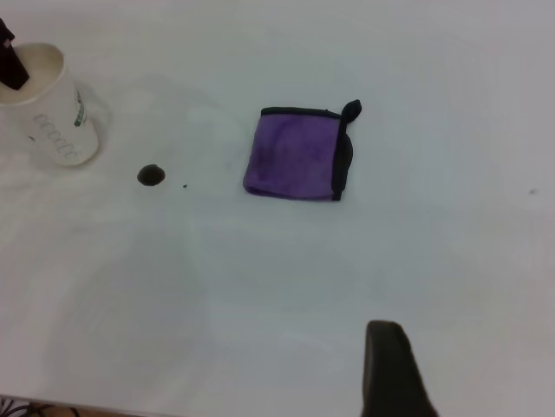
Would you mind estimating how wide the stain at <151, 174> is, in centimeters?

Around 2.8 centimeters, I'd say.

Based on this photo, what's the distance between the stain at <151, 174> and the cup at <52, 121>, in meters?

Around 0.118 meters.

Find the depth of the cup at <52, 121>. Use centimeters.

53.8 centimeters.

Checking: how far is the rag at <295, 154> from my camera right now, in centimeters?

I'd say 59.5 centimeters.

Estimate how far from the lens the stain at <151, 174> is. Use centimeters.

Approximately 60.5 centimeters.

